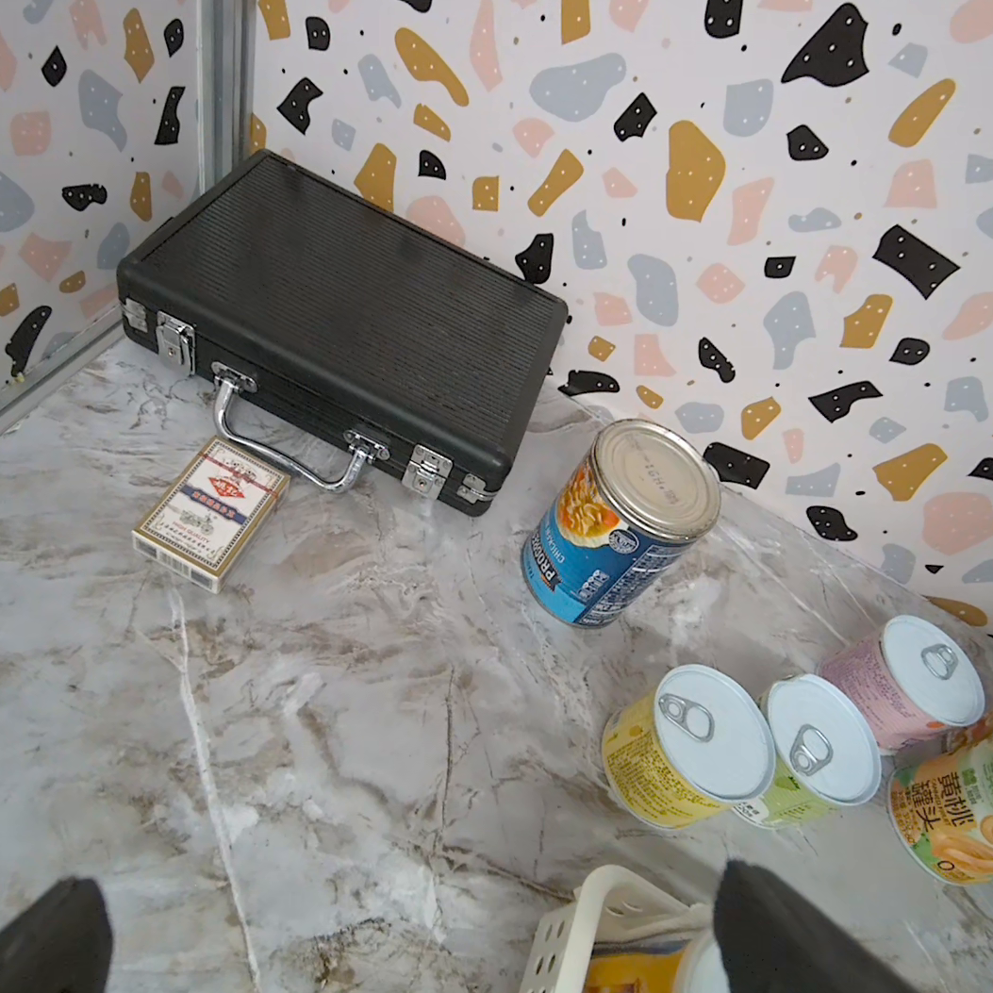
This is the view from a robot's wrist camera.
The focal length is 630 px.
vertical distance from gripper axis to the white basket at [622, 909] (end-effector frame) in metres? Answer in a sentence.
Nudge it 0.177 m down.
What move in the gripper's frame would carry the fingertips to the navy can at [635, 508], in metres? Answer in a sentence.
The TCP reaches the navy can at [635, 508] after a tool-frame translation of 0.127 m to the right, 0.060 m down and 0.271 m forward.
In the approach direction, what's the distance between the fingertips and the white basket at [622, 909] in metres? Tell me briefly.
Approx. 0.123 m.
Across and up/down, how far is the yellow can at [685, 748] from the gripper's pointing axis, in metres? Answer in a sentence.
You'd move 0.149 m to the right and 0.163 m down.
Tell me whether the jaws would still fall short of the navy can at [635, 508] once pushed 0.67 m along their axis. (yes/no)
no
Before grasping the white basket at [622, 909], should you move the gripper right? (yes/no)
yes
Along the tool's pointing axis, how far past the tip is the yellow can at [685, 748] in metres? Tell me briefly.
0.202 m more.
